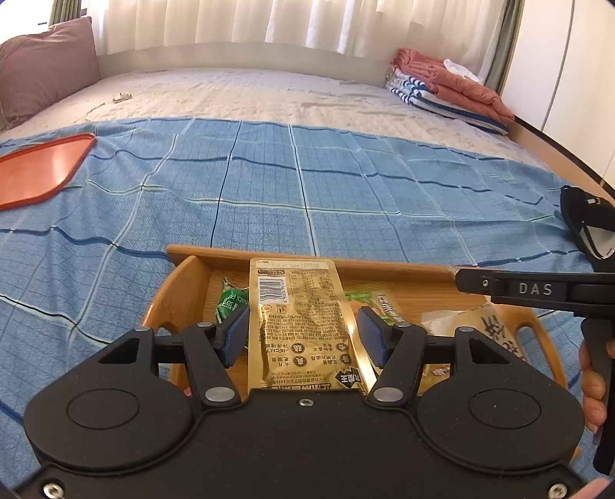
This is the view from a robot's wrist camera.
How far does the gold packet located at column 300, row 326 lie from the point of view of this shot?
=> approx. 6.0 inches
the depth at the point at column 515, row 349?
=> approx. 7.8 inches
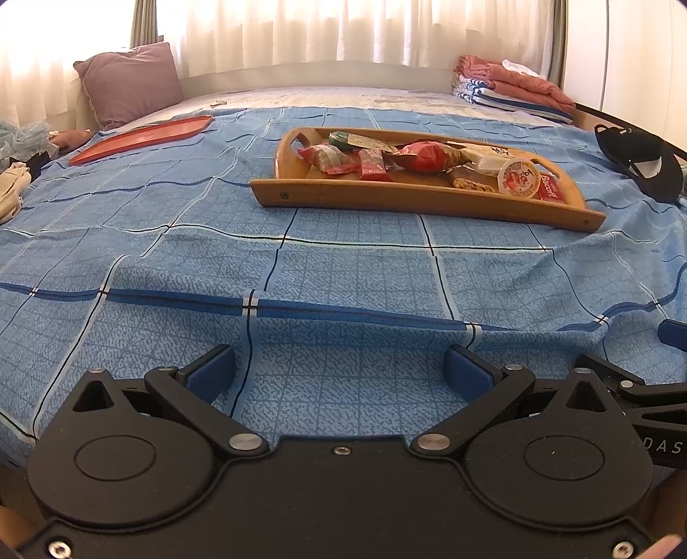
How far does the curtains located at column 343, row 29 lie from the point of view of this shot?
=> approx. 51.6 inches
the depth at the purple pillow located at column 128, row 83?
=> approx. 39.2 inches
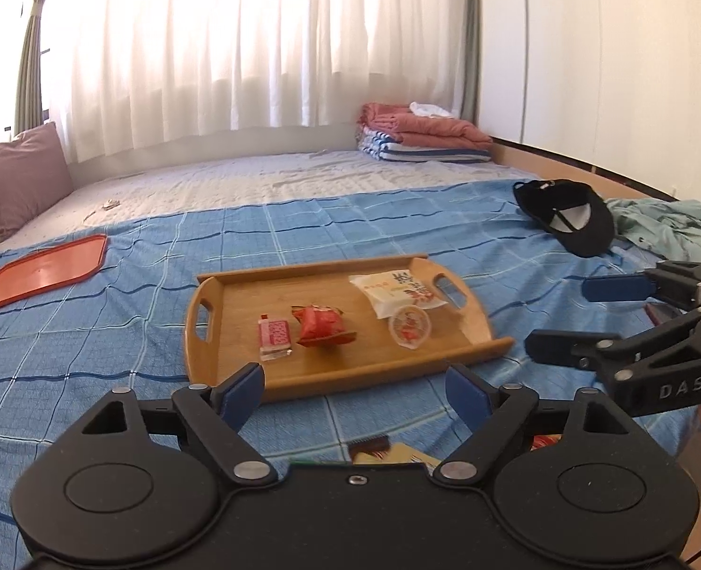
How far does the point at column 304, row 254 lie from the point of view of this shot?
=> approx. 25.1 inches
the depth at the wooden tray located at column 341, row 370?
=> approx. 14.6 inches
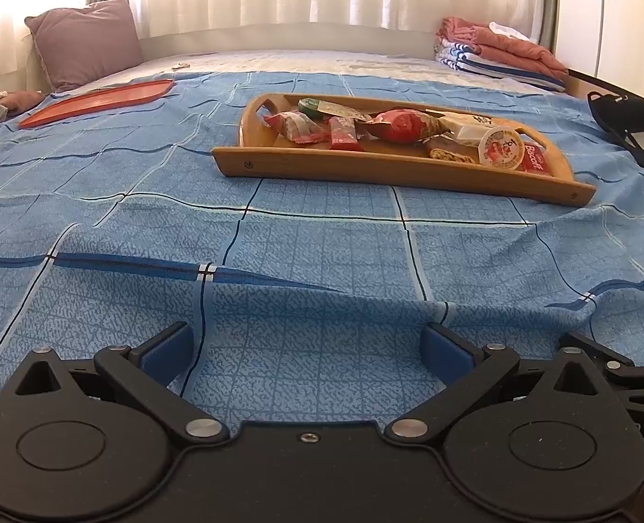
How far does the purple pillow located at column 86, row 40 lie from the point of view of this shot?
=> approx. 38.2 inches
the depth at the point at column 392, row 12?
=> approx. 52.6 inches
